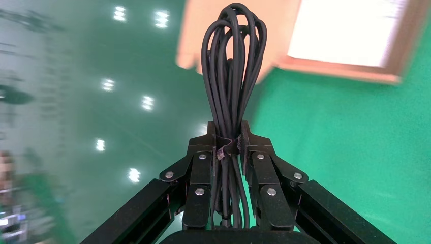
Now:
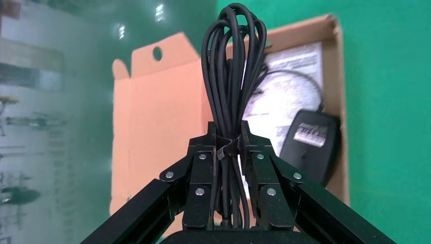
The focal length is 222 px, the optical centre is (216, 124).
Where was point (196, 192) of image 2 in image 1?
on the gripper
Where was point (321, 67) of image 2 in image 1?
out of view
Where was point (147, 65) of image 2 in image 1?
out of view
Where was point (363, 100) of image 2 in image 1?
out of view
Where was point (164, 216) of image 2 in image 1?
on the gripper
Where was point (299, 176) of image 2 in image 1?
on the gripper
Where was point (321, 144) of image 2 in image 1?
out of view
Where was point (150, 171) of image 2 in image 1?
[205, 15]
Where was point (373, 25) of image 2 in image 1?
out of view
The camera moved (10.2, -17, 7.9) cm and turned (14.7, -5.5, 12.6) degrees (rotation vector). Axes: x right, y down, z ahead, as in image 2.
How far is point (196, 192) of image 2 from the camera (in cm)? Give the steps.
Match in image 1: it moves with the camera, so can't triangulate
Depth ≈ 9.4 cm
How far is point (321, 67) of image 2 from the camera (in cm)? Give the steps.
Match in image 1: out of view, so can't triangulate
Depth ≈ 25.4 cm
